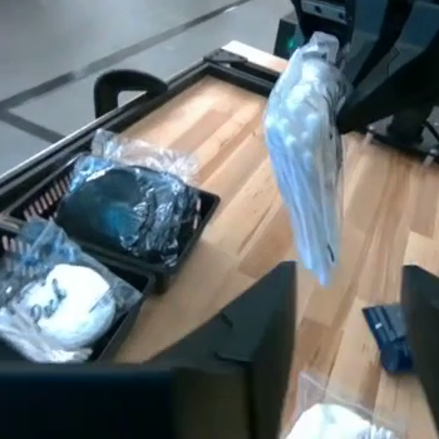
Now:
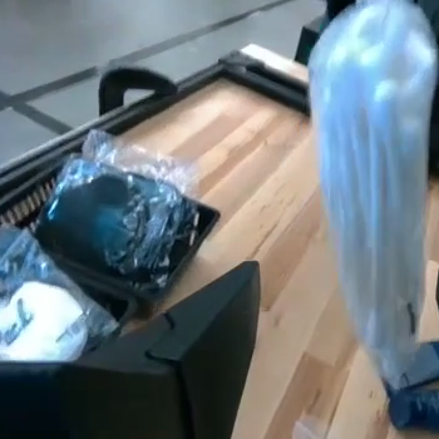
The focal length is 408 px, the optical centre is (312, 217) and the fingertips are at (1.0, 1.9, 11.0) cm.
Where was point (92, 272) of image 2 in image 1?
[112, 254]
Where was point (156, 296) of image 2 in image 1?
[170, 271]
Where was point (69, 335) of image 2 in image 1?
[100, 306]
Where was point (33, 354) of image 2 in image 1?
[70, 325]
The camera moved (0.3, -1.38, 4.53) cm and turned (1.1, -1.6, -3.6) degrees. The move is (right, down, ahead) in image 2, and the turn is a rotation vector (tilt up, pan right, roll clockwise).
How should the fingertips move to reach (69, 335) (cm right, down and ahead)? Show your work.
Same point in image 1: (100, 306)
Lens distortion: small
Corrected for the turn = (100, 306) rotated by (-1.1, 1.6, 3.6) degrees = (108, 300)
Shift in x = 108 - 69 = 39 px
Pixels from centre = 108 - 312 = -204 px
Depth = (focal length · move right - pixels from centre · move ahead) / shift = (408 · 0.3 - (-204) · 4.53) / 39 = (122.4 - (-924.12)) / 39 = 1046.52 / 39 = 26.8 cm
Right of the camera ≈ -16.1 cm
Down from the camera ≈ 7.9 cm
Offset = (right, down, depth) - fingertips = (-16.1, 7.9, 26.8) - (1.0, 1.9, 11.0) = (-17.1, 6.0, 15.8) cm
Is that point where the fingertips would close? no
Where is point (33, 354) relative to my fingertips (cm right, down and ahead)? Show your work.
Same point in image 1: (70, 325)
Lens distortion: small
Corrected for the turn = (70, 325) rotated by (-1.1, 1.6, 3.6) degrees = (78, 317)
Shift in x = 78 - 33 = 45 px
Pixels from centre = 78 - 312 = -234 px
Depth = (focal length · move right - pixels from centre · move ahead) / shift = (408 · 0.3 - (-234) · 4.53) / 45 = (122.4 - (-1060.02)) / 45 = 1182.42 / 45 = 26.3 cm
Right of the camera ≈ -18.3 cm
Down from the camera ≈ 8.9 cm
Offset = (right, down, depth) - fingertips = (-18.3, 8.9, 26.3) - (1.0, 1.9, 11.0) = (-19.3, 7.0, 15.3) cm
Is that point where the fingertips would close? no
